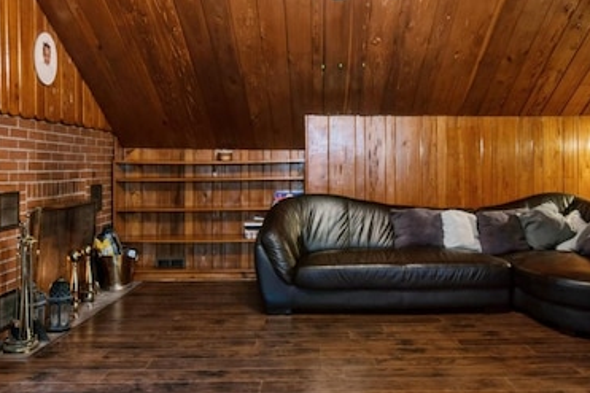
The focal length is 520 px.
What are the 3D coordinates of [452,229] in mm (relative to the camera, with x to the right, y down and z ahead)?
(1361, 284, 4431)

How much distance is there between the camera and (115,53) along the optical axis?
419cm

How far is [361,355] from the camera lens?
118 inches

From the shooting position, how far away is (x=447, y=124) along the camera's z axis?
4982 mm

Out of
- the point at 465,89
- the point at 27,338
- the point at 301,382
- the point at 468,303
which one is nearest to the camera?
the point at 301,382

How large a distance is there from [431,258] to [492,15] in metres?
1.88

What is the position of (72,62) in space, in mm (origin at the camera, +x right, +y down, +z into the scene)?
(-1751, -1066, 4273)

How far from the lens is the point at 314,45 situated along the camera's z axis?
4.11m

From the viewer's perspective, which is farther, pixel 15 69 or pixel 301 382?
pixel 15 69

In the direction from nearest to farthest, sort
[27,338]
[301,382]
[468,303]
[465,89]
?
[301,382], [27,338], [468,303], [465,89]

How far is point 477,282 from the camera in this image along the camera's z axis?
3.82 meters

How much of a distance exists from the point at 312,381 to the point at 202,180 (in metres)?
3.09

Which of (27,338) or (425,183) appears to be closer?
(27,338)

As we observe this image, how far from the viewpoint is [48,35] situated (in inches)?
153

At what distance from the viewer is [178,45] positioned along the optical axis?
4.11 meters

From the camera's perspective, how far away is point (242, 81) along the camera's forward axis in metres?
4.50

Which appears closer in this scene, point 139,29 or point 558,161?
point 139,29

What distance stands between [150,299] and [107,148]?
1604 mm

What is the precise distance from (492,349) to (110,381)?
6.85ft

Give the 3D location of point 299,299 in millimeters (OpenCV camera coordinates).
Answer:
(45, 760, 3927)

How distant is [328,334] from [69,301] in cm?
172

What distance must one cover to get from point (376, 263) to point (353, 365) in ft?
3.79

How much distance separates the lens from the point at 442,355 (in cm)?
295
